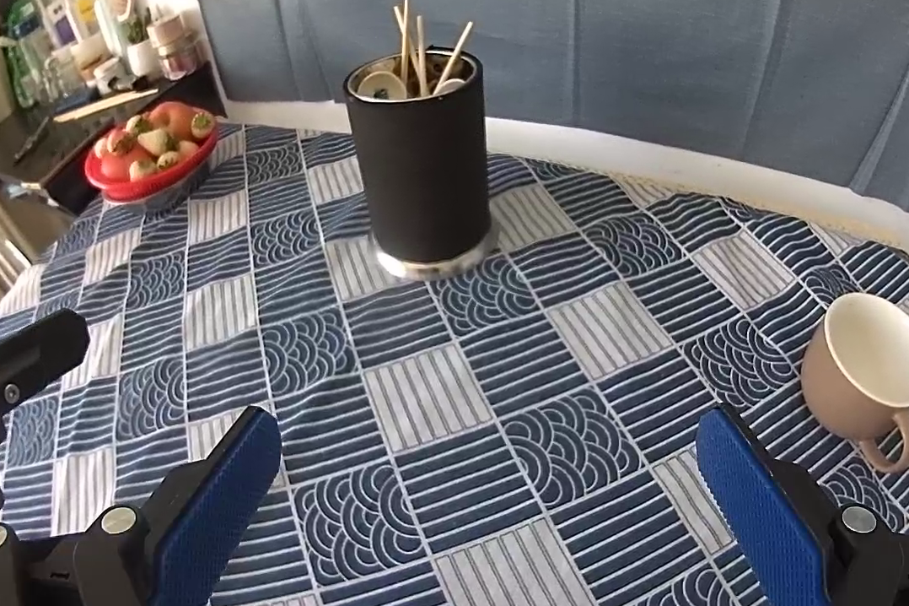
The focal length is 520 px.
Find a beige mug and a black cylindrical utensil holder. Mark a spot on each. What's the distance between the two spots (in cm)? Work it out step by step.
Beige mug: pixel (869, 360), depth ~ 30.3 cm
Black cylindrical utensil holder: pixel (420, 151), depth ~ 36.6 cm
Difference across the image ~ 36.7 cm
Depth difference = 36.6 - 30.3 = 6.3 cm
Total distance = sqrt(difference across the image**2 + depth difference**2) = sqrt(36.7**2 + 6.3**2) = 37.2 cm
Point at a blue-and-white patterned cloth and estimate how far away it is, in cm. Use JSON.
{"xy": [485, 574], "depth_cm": 26.4}
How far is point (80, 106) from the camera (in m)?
0.69
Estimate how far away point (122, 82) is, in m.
0.69
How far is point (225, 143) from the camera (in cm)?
64.7
